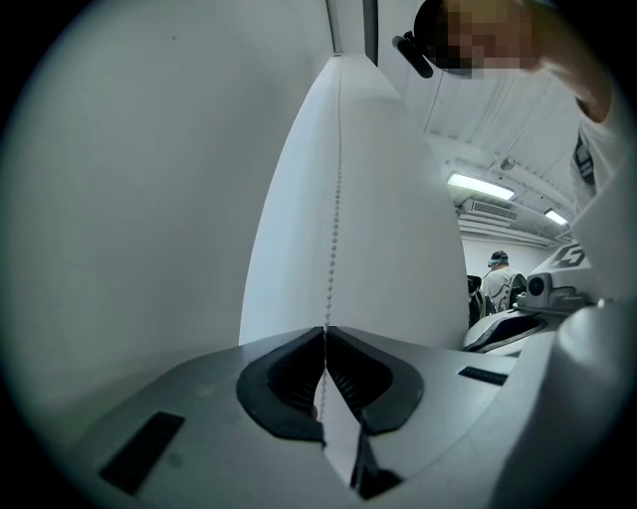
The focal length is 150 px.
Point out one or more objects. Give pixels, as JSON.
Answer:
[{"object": "bead chain", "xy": [336, 198]}]

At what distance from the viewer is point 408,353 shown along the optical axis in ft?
0.195

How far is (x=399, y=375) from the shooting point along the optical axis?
4.6 centimetres

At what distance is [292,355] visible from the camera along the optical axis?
69 mm

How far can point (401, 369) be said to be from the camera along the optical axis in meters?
0.048

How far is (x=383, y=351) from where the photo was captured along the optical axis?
64 millimetres

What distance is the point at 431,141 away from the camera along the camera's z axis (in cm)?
115.4

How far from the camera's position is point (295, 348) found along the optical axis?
74 mm
